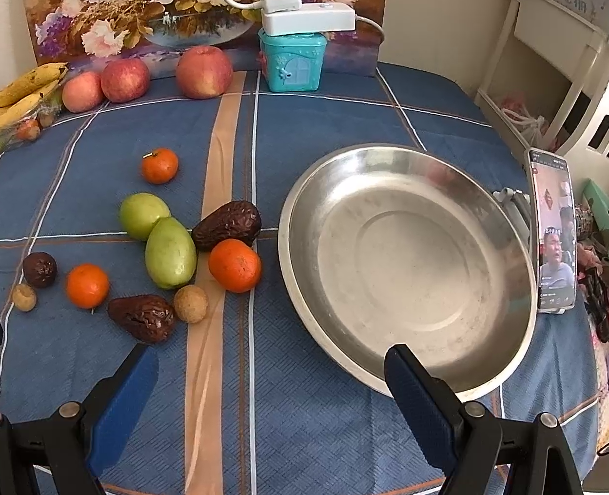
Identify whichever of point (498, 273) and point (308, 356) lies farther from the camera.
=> Point (498, 273).
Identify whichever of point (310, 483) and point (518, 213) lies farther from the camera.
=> Point (518, 213).
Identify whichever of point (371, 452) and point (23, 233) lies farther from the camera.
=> Point (23, 233).
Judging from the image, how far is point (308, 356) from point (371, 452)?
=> 0.084 m.
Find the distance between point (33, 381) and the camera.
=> 0.151 m.
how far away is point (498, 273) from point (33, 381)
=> 0.430 m.
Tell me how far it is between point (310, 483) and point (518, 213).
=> 0.343 m.
